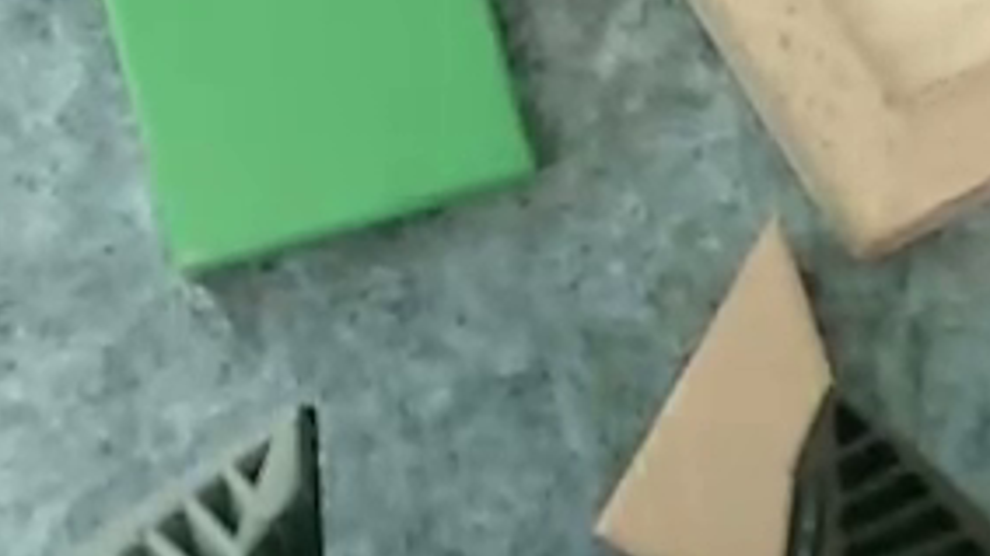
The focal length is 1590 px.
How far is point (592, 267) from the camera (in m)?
0.144
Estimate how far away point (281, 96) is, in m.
0.131
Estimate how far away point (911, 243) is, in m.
0.142
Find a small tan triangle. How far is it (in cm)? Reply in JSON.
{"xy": [697, 508], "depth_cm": 13.1}
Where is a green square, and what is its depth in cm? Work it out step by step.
Location: (302, 19)
Endpoints: (133, 95), (484, 0)
Size in the image = √((484 - 133)² + (95 - 0)²) = 364 px
Real size ≈ 3.0 cm
Distance = focal length · real size / size in the image = 1590 · 3.0 / 364 = 13.1 cm
